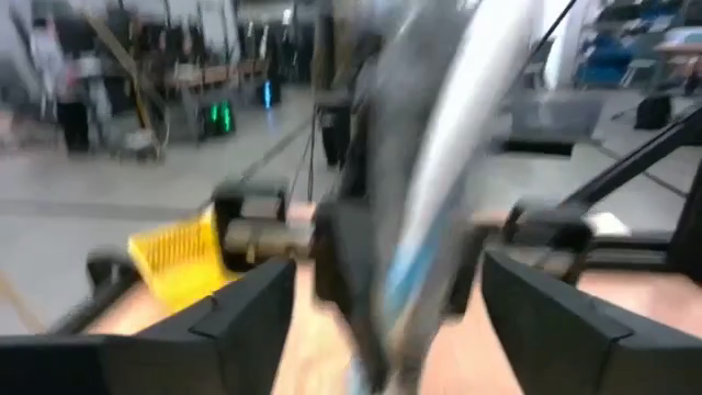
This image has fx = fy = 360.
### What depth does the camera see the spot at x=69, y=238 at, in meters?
The depth is 2.376 m.

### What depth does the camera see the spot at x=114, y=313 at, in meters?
The depth is 0.423 m.

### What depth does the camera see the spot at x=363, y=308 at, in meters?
The depth is 0.126 m.

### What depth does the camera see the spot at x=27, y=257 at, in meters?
The depth is 2.171 m.

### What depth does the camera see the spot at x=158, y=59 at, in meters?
The depth is 4.061 m.

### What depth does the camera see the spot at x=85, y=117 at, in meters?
The depth is 4.015 m.

